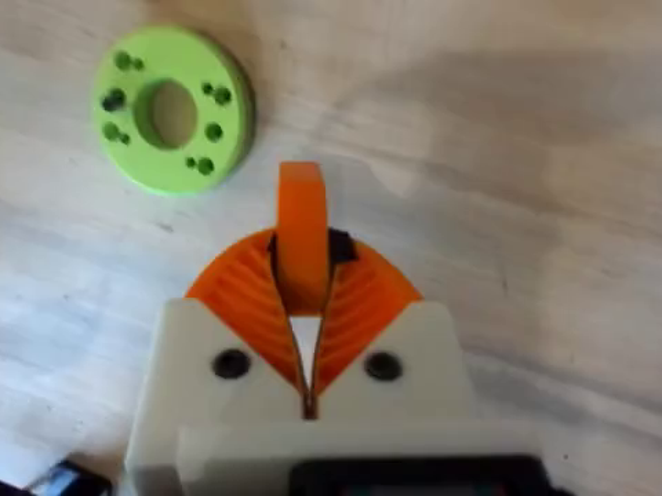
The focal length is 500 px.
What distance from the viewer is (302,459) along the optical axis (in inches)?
4.25

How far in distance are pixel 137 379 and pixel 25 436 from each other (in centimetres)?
10.4

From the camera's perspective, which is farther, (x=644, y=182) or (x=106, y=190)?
(x=106, y=190)

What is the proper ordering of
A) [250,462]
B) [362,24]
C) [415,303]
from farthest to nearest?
[362,24], [415,303], [250,462]

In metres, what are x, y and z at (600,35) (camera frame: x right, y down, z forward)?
(0.140, -0.112, 0.271)

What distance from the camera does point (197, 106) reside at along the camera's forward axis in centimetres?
28.2

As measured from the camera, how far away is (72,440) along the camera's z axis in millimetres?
355

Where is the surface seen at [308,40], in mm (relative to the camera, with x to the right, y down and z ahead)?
(-13, -119, 286)

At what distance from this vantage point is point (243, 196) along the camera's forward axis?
1.015ft

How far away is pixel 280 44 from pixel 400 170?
3.95 inches

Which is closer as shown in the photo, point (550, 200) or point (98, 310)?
point (550, 200)

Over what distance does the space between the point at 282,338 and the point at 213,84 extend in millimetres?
174

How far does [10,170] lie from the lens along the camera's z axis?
0.32 meters

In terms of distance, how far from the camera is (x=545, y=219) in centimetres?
29.5

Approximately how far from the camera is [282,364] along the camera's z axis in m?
0.15

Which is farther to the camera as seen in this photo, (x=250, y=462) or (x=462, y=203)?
(x=462, y=203)

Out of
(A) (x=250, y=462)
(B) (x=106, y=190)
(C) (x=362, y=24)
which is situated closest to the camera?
(A) (x=250, y=462)

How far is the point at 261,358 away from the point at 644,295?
0.814 ft

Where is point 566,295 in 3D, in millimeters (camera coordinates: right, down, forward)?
(136, 27, 302)

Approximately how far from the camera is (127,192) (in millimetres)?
316

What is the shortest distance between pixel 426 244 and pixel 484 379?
91mm

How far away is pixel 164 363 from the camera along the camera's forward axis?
0.14 m

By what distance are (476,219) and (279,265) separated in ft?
0.50
